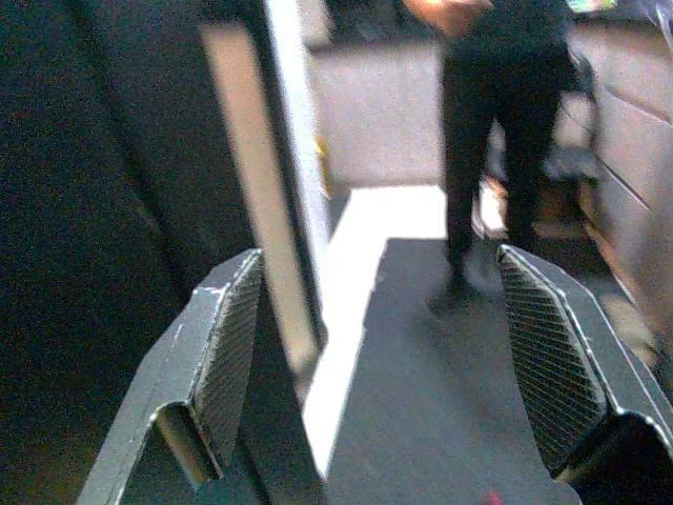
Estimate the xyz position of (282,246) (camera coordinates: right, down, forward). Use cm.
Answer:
(-12.6, -1.2, 97.4)

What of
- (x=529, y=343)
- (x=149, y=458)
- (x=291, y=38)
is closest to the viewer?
(x=149, y=458)

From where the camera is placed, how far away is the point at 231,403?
8.3cm

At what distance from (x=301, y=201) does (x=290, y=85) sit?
10.21 inches

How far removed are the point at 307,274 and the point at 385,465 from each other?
1.527 feet

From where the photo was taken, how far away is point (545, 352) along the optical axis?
8.3cm

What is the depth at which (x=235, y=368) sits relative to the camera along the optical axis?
8.6cm

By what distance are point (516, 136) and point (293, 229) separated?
0.616 m

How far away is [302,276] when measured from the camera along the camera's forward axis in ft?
3.483

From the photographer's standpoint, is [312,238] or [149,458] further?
[312,238]

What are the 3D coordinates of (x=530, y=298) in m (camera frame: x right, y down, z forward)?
(0.041, 0.010, 0.090)

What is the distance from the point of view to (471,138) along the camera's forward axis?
107.9 cm

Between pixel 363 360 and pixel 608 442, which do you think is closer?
pixel 608 442

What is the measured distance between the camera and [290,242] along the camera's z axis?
3.298 feet

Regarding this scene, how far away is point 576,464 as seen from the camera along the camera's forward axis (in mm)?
73

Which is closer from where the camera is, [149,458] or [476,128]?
[149,458]

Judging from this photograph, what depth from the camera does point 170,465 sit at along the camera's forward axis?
6.8cm

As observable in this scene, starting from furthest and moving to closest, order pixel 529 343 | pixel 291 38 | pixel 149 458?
1. pixel 291 38
2. pixel 529 343
3. pixel 149 458

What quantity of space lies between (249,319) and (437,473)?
0.929m

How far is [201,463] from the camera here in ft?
0.241

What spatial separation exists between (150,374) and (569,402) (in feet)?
0.237

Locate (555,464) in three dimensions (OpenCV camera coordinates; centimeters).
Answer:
(4.0, 3.9, 7.8)
